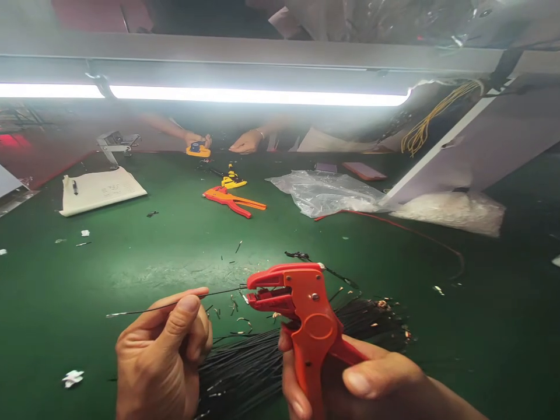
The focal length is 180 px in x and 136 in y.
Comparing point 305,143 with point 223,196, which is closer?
point 223,196

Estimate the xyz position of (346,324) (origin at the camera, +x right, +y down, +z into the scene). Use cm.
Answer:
(8.6, 20.9, 28.2)

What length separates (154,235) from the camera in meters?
0.342

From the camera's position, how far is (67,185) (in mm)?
407

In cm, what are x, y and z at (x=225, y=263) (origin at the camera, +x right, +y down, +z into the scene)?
(-10.1, 13.0, 32.6)

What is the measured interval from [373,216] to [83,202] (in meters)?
0.728

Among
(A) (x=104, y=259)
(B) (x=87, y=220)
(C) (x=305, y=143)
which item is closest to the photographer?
(A) (x=104, y=259)

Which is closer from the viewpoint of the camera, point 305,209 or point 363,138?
point 305,209

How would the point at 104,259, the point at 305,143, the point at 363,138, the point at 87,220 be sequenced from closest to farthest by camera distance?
the point at 104,259 < the point at 87,220 < the point at 363,138 < the point at 305,143

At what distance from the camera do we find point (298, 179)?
0.546m

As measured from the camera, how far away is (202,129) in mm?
640

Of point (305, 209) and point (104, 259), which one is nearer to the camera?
point (104, 259)

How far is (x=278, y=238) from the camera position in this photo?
40.2 centimetres

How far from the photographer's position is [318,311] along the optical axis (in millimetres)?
164

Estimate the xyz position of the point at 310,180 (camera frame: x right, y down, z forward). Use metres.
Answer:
(0.078, -0.108, 0.541)

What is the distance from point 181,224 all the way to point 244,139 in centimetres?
42.1

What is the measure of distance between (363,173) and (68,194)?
933 mm

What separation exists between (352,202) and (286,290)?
438 millimetres

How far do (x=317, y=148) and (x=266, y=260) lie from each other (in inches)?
37.35

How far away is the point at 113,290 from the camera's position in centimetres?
24.2

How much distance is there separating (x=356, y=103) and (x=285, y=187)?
1.064ft

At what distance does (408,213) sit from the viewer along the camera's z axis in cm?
53.7

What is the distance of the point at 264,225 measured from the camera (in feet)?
1.401
